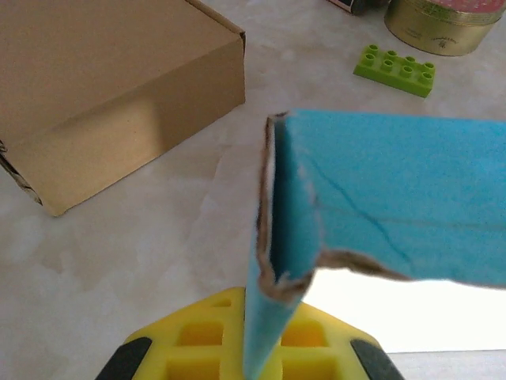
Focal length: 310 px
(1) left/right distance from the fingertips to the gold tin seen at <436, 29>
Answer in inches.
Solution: Roughly 6.6 inches to the right for the gold tin seen at <436, 29>.
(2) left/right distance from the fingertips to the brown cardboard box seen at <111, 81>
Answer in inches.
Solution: Roughly 2.9 inches to the left for the brown cardboard box seen at <111, 81>.
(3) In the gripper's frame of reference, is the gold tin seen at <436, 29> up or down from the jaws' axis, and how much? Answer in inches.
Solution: For the arm to point straight at the gold tin seen at <436, 29>, its up/down shift in gripper coordinates is 3.2 inches up.
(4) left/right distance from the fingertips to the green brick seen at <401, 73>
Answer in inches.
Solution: Roughly 4.9 inches to the right for the green brick seen at <401, 73>.
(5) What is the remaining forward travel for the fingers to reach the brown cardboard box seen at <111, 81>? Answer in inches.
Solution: It's 4.0 inches.
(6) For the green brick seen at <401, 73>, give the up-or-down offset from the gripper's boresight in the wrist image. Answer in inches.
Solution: Offset is 1.9 inches up.
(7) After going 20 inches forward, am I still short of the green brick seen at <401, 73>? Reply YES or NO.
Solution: NO.
